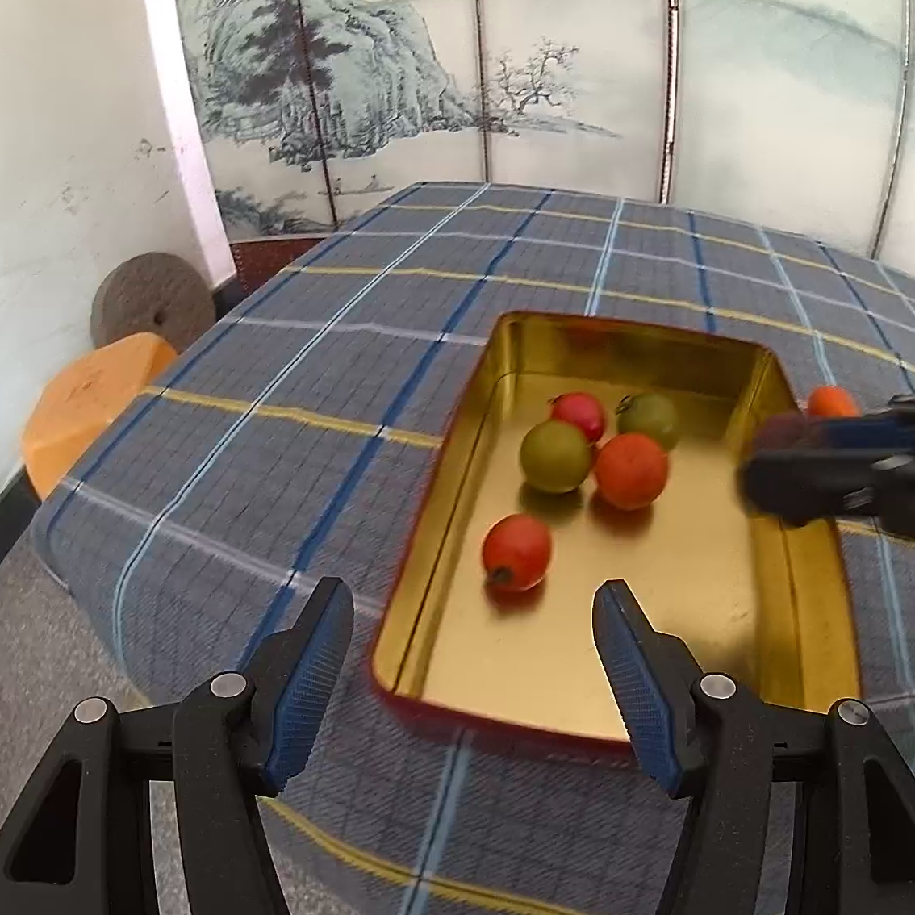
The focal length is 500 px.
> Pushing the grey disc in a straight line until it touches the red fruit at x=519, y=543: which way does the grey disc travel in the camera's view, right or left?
right
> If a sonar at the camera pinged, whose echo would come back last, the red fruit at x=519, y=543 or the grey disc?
the grey disc
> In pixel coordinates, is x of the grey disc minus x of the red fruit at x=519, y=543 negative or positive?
negative
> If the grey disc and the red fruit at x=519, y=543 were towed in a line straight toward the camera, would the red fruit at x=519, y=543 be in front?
yes
